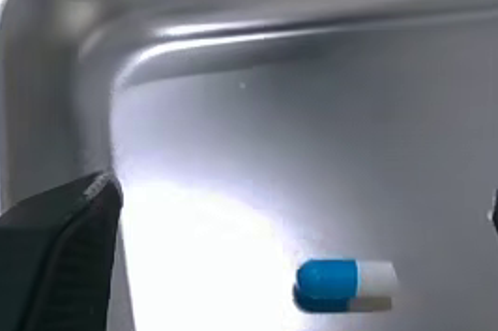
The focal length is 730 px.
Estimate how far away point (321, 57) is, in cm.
18.8
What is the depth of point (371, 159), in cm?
17.2
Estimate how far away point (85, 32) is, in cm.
17.0
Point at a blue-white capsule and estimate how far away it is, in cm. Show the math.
Pixel: (330, 285)
Endpoints: (345, 260), (345, 311)
Size in pixels = 311 - 260 = 51 px
Real size ~ 1.1 cm
Distance = focal length * real size / size in pixels = 730 * 1.1 / 51 = 15.7 cm
